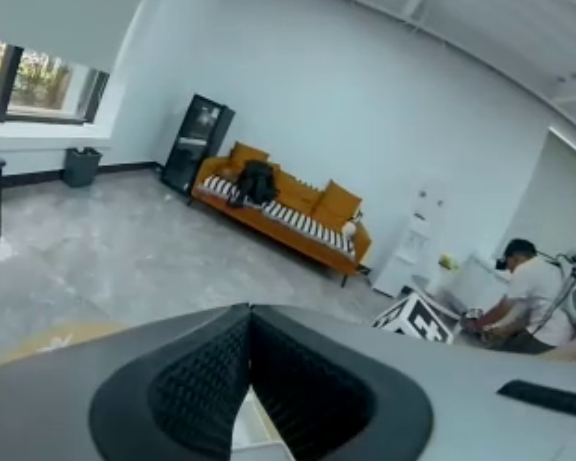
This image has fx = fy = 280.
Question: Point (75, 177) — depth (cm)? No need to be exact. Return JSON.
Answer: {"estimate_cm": 185}

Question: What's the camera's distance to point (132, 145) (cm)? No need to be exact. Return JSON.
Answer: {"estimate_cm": 261}

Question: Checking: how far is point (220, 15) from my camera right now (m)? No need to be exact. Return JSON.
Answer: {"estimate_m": 2.70}

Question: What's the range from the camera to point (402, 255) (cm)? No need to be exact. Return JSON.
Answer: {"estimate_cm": 303}

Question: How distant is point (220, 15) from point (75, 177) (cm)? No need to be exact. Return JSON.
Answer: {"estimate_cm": 256}

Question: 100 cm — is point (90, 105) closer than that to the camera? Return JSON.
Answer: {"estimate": false}

